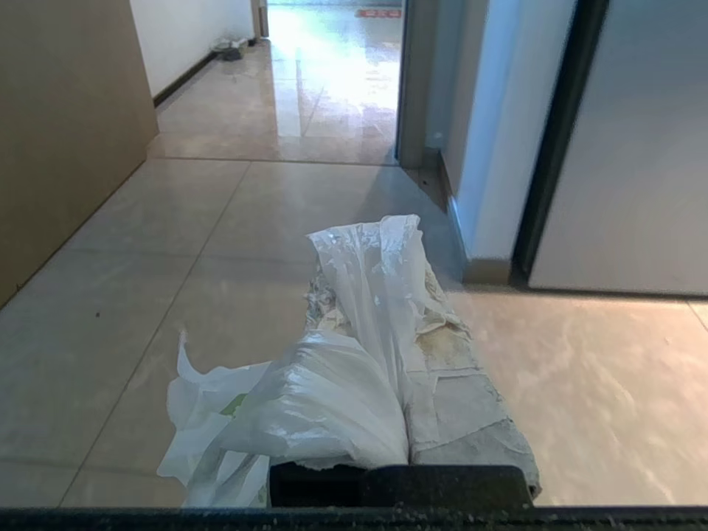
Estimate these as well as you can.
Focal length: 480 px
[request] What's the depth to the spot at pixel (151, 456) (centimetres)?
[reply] 81.3 centimetres or so.
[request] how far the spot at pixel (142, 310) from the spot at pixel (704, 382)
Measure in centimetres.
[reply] About 123.2 centimetres, straight-line.
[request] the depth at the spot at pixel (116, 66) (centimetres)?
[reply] 155.7 centimetres, roughly.
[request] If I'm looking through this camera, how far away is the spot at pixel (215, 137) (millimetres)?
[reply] About 1976 millimetres from the camera.
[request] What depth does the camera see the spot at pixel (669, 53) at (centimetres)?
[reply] Around 87.5 centimetres.
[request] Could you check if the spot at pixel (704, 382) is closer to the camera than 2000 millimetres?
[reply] yes
